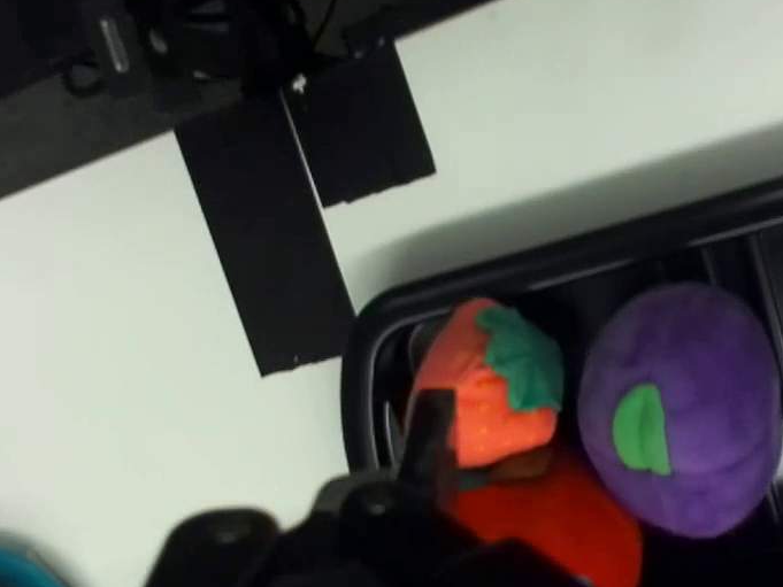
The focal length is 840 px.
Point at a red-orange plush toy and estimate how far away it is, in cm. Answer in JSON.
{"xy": [491, 362], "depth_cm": 26.8}
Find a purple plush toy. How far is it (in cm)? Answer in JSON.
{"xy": [680, 379], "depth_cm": 24.6}
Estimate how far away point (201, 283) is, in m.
0.355
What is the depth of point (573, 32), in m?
0.301
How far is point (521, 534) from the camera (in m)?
0.268
